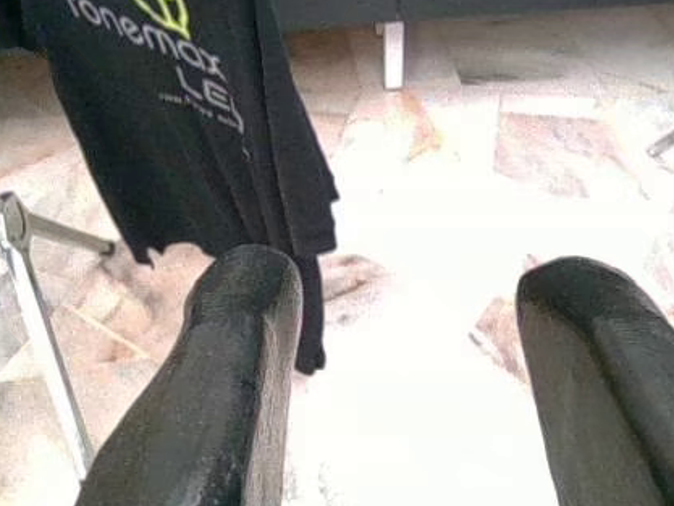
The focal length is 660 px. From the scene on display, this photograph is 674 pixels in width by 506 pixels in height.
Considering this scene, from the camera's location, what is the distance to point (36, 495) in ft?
2.859

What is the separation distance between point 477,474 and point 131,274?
656mm

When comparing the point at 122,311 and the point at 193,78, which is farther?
the point at 122,311

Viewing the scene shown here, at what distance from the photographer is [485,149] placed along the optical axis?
1289mm

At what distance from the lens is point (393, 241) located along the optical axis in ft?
3.746

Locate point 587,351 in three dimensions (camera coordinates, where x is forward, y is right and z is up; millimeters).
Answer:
(75, 29, -11)

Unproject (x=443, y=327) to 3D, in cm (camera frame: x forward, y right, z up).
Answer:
(101.4, 16.7, -11.4)

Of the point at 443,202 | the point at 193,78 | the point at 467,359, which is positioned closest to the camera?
the point at 193,78

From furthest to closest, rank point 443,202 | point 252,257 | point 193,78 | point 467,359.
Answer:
point 443,202
point 467,359
point 193,78
point 252,257

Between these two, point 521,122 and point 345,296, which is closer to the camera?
point 345,296

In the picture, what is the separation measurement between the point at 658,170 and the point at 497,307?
47.3cm

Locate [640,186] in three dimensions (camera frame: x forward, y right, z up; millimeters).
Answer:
(1192, 566, 124)

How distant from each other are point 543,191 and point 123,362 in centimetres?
78.5

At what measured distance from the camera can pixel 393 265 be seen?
3.625ft

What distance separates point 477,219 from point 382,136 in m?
0.292

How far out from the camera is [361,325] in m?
1.027

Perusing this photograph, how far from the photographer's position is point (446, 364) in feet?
3.176

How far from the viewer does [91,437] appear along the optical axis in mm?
935

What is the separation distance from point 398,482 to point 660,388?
0.840 meters

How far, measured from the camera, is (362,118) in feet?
4.513

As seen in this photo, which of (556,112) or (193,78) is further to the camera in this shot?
(556,112)

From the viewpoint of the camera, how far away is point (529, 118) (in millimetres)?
1343

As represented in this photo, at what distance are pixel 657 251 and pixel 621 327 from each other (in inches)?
44.62
